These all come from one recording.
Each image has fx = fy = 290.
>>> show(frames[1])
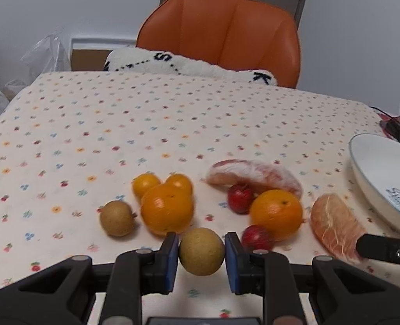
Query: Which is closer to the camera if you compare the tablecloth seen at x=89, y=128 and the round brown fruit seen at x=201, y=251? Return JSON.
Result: {"estimate": "round brown fruit"}
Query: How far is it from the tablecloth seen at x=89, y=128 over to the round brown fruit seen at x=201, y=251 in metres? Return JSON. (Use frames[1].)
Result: {"estimate_m": 0.237}
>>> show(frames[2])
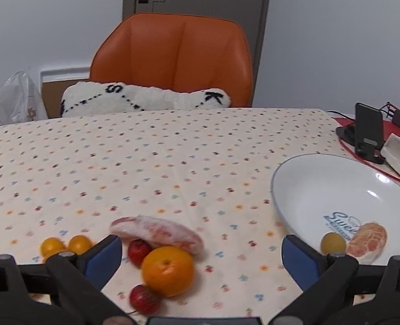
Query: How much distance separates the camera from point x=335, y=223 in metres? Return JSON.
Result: {"estimate_m": 0.307}
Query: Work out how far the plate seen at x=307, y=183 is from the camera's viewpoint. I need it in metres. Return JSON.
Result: {"estimate_m": 0.350}
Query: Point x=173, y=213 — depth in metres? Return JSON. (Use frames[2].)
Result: {"estimate_m": 0.309}
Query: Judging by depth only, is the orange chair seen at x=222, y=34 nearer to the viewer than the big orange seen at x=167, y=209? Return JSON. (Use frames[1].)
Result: {"estimate": false}
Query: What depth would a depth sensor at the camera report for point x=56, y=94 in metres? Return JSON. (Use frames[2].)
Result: {"estimate_m": 1.495}
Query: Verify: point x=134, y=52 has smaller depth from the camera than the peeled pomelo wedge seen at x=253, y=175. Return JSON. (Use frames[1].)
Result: {"estimate": false}
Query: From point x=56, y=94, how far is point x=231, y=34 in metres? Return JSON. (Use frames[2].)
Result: {"estimate_m": 1.170}
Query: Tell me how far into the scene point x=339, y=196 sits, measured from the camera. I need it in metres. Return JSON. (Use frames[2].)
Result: {"estimate_m": 0.347}
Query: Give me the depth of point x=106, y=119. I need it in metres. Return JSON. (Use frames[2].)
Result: {"estimate_m": 0.493}
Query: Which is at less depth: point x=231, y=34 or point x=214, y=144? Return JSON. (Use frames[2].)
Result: {"estimate": "point x=214, y=144"}
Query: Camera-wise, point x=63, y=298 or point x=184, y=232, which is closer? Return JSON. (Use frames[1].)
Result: {"estimate": "point x=63, y=298"}
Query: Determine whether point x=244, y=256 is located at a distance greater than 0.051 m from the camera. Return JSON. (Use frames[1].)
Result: {"estimate": true}
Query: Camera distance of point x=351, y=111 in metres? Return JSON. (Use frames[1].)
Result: {"estimate_m": 0.550}
